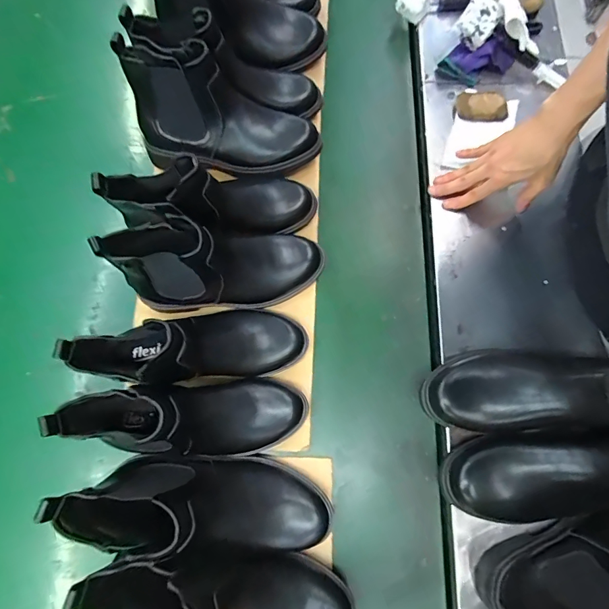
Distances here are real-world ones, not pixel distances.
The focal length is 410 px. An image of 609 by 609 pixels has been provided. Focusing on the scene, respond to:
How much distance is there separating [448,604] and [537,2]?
34.13 inches

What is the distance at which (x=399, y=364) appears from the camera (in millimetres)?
547

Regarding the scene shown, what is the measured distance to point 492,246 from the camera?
0.563 meters

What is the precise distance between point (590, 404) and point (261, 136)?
49.3 cm

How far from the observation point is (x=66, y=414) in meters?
0.395

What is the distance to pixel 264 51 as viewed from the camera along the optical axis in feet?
1.998

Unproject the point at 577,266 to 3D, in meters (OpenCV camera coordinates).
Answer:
(0.361, -0.050, 0.537)

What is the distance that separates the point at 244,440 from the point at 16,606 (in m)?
0.342

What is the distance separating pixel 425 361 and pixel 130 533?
0.392 m

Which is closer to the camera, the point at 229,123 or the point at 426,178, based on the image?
the point at 229,123

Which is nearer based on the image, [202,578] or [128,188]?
[202,578]

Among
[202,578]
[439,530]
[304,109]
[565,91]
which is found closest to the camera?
[202,578]

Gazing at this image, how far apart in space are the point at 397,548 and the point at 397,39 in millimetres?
784

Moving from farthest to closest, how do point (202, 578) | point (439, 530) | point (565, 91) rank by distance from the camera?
1. point (439, 530)
2. point (565, 91)
3. point (202, 578)

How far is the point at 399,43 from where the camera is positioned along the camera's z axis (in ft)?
2.276

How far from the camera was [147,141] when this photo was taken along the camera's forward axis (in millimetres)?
588

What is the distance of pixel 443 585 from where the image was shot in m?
0.484

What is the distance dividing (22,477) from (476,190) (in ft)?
2.365

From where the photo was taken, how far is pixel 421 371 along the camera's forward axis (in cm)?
54.2

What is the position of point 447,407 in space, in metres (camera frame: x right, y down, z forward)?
(0.165, 0.120, 0.469)

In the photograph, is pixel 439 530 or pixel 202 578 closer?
pixel 202 578

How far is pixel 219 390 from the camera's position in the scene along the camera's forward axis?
472mm

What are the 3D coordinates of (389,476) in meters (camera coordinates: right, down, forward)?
(0.109, 0.220, 0.518)
